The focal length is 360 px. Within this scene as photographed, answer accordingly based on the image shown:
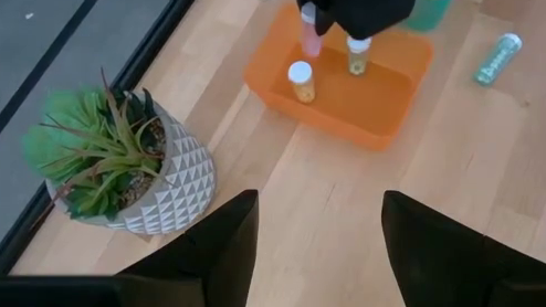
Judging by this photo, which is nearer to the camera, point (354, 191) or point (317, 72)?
point (354, 191)

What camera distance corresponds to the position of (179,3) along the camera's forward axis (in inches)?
20.99

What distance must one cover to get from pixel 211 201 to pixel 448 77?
32.8 centimetres

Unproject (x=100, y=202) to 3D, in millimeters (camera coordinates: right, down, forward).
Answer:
(-151, 43, 319)

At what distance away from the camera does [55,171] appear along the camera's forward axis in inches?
12.18

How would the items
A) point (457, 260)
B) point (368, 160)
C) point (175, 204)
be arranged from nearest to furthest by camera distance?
point (457, 260)
point (175, 204)
point (368, 160)

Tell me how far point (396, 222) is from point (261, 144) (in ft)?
1.195

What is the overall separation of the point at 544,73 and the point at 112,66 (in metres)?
1.643

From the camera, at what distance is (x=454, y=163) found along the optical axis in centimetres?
39.7

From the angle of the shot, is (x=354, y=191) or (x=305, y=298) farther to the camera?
(x=354, y=191)

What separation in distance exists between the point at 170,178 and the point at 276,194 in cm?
13.8

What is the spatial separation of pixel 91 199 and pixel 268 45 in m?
0.254

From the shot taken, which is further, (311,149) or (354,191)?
(311,149)

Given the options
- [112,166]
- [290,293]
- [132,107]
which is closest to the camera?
[112,166]

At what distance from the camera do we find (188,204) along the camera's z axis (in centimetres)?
38.7

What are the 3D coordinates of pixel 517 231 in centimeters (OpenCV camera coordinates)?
(25.7, 8.2, 36.3)

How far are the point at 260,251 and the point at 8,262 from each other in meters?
0.324

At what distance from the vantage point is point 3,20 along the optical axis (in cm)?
187.2

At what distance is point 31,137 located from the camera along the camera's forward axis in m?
0.323

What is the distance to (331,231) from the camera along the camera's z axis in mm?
400

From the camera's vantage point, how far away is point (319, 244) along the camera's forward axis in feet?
1.306

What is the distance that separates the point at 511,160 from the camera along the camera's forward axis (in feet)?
1.266

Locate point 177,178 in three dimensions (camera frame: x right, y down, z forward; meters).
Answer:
(-0.090, 0.024, 0.344)
